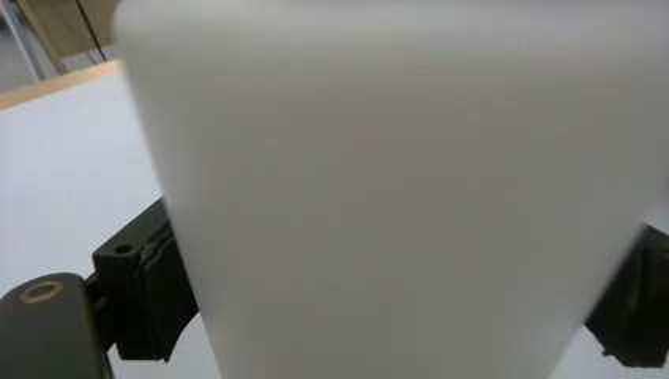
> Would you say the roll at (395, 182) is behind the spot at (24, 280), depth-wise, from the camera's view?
no
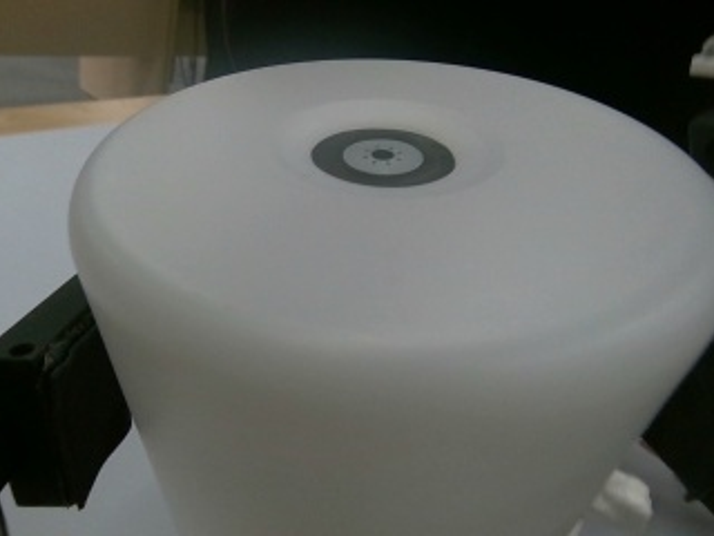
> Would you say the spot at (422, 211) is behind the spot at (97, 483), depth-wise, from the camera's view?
no
